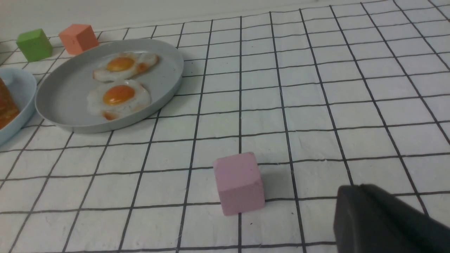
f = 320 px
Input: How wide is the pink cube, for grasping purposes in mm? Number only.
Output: 35
